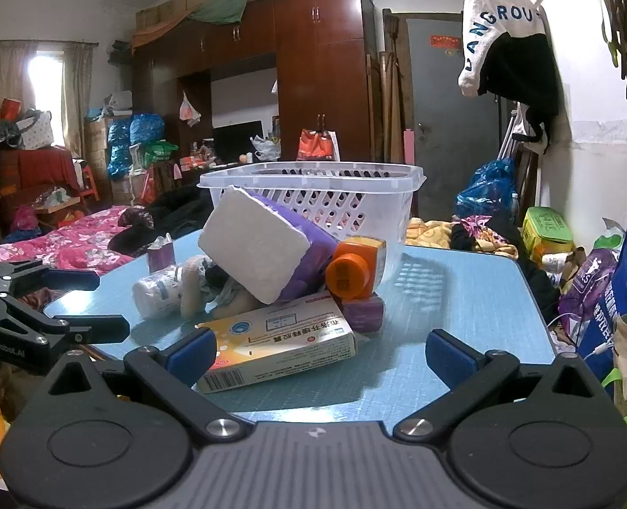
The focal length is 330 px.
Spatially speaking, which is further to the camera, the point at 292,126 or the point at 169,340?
the point at 292,126

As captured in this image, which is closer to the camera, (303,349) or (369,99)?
(303,349)

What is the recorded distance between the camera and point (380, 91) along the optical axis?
8.478 ft

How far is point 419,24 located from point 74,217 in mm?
3495

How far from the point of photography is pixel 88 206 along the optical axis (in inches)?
114.65

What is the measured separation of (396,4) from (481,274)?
3.17 meters

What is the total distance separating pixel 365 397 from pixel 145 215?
1.51m

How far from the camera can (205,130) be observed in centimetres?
337.3

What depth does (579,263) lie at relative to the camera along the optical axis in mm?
844

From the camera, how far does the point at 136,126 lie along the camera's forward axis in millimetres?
2838

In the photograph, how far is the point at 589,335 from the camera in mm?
554

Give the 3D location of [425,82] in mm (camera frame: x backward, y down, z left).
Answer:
(-2418, -1469, -943)

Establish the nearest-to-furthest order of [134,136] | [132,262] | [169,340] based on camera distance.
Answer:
[169,340]
[132,262]
[134,136]

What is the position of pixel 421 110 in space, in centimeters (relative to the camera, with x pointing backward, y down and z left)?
(-251.7, -123.4, -91.5)

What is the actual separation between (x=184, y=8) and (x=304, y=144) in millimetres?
2171

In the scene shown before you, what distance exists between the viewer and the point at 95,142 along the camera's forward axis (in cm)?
296.1

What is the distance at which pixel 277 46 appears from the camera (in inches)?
96.56

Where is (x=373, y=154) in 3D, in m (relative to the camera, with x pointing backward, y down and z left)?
(-2.569, -0.820, -0.486)

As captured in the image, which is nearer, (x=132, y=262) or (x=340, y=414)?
(x=340, y=414)

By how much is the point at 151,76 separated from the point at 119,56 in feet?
2.53

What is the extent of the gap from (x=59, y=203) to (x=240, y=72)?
222.5 centimetres

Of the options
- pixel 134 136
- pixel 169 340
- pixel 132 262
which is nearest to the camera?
pixel 169 340

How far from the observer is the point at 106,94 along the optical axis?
10.034ft
